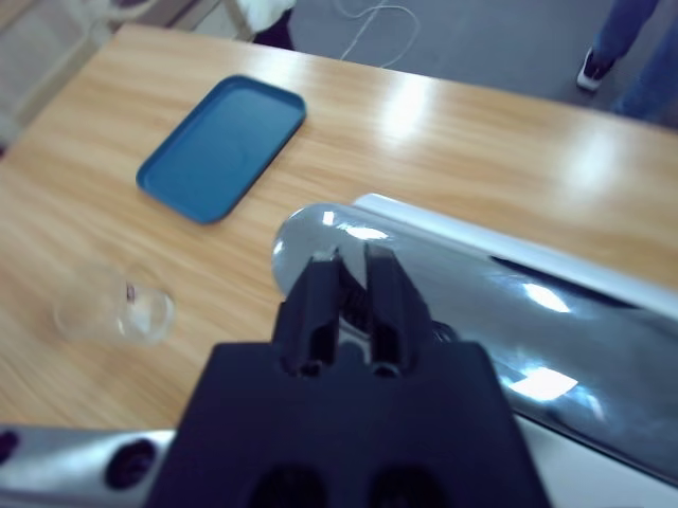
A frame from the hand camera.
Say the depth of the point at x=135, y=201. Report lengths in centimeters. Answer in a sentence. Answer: It's about 43.8 cm away.
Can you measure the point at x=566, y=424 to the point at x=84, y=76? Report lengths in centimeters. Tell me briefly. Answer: About 83.2 cm, straight-line.
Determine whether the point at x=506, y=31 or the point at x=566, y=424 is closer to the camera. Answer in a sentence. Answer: The point at x=566, y=424 is closer.
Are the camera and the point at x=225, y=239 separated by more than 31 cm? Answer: Yes
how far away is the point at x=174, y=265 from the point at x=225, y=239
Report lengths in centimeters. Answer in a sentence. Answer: I get 7.0 cm.
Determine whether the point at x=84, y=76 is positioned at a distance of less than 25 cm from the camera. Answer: No
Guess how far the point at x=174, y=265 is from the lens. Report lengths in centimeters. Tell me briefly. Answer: Around 39.3 cm.
